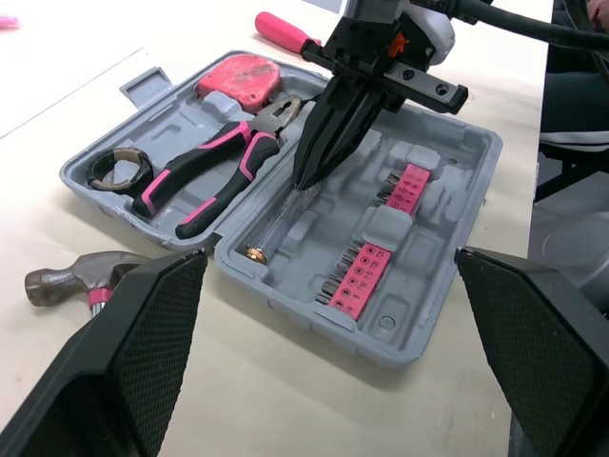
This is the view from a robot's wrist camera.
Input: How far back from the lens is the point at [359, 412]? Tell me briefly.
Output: Approximately 16.8 cm.
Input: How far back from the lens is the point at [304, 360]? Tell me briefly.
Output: Approximately 18.4 cm.
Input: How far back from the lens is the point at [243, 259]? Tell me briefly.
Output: Approximately 19.9 cm.
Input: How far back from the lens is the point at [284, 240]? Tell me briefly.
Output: Approximately 21.6 cm.
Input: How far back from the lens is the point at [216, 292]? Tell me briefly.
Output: Approximately 20.8 cm.
